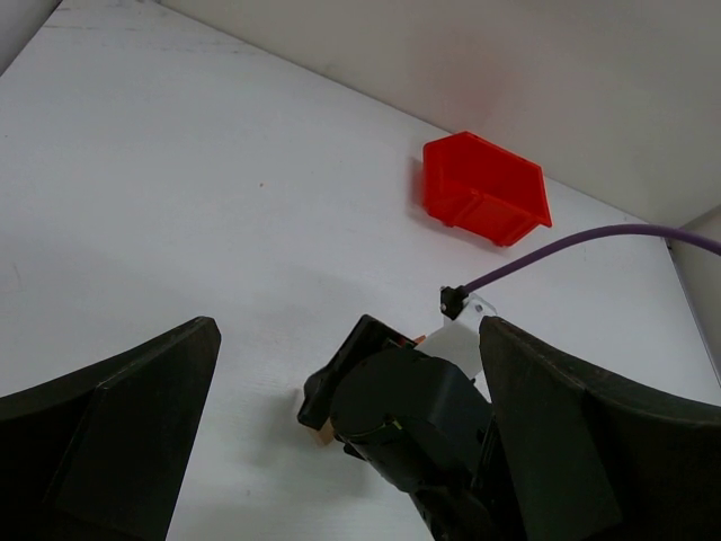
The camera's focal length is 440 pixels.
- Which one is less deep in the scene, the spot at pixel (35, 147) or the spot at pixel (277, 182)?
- the spot at pixel (35, 147)
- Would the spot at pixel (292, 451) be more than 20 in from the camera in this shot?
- nope
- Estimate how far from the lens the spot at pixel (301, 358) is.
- 17.6 in
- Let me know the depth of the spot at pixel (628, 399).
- 3.0 in
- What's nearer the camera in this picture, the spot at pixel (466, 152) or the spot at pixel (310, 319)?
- the spot at pixel (310, 319)
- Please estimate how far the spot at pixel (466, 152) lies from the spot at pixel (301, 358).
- 15.8 in
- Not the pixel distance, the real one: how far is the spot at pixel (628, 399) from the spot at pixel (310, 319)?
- 16.1 in
